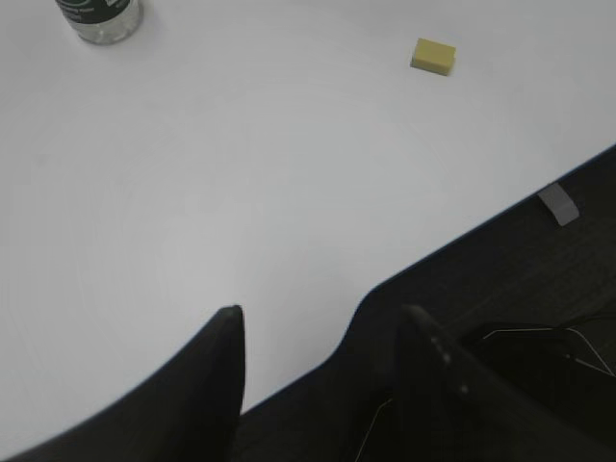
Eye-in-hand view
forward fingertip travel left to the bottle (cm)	30
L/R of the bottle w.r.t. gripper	left
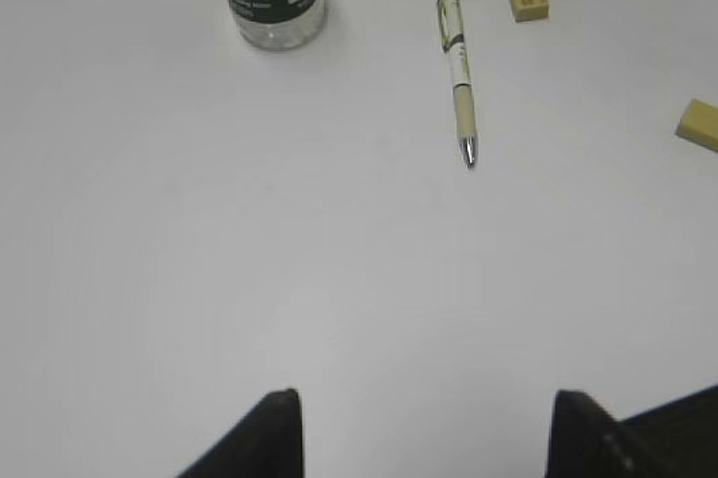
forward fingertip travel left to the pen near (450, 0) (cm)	36
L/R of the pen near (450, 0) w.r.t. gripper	right
